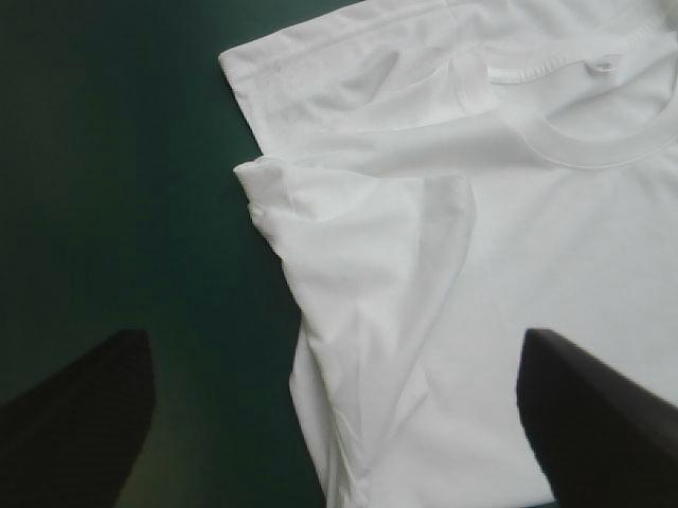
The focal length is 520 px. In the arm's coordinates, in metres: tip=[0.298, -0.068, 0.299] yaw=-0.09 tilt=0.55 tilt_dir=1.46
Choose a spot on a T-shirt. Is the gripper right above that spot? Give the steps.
T-shirt: at (467, 200)
Where the gripper would land: (336, 343)
Error right in the image ~ 0.085 m
Error up in the image ~ 0.085 m
Image right, in the arm's axes = (cos(yaw), sin(yaw)) = (cos(-0.09), sin(-0.09)) = (0.996, -0.090)
Image up, in the arm's axes = (-sin(yaw), cos(yaw)) = (0.090, 0.996)
Move = error right * image right + error up * image up = 0.085 * (0.996, -0.090) + 0.085 * (0.090, 0.996) = (0.092, 0.077) m
New position = tip + move = (0.298, -0.068) + (0.092, 0.077) = (0.390, 0.009) m
Distance to move = sqrt(0.092**2 + 0.077**2) = 0.120 m
Lined up (within 0.02 m)? 0.120 >= 0.02, so no
